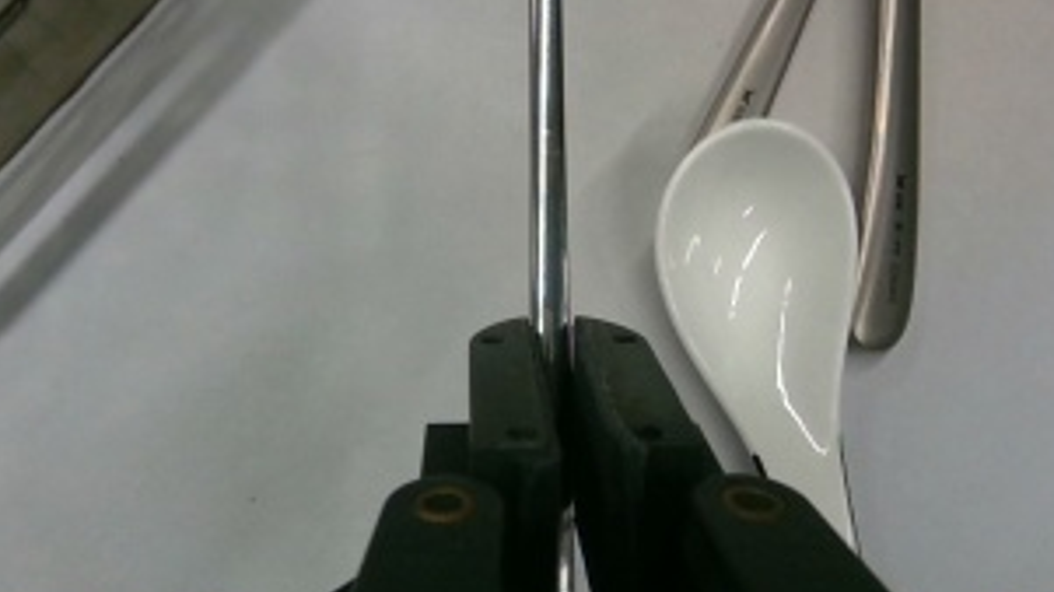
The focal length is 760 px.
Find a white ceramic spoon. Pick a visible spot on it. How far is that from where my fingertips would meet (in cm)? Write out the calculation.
Where the fingertips would meet: pixel (554, 380), depth ≈ 11.4 cm
White ceramic spoon: pixel (754, 232), depth ≈ 15.8 cm
Forward = object depth − fingertip depth = 15.8 − 11.4 = 4.4 cm
Right of the fingertips ≈ 4.6 cm
Down from the fingertips ≈ -2.8 cm
Distance = √(forward² + right² + down²) = √(4.4² + 4.6² + (-2.8)²) = 7.0 cm
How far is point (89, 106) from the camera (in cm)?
17.0
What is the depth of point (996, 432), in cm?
16.9
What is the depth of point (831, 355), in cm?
15.9
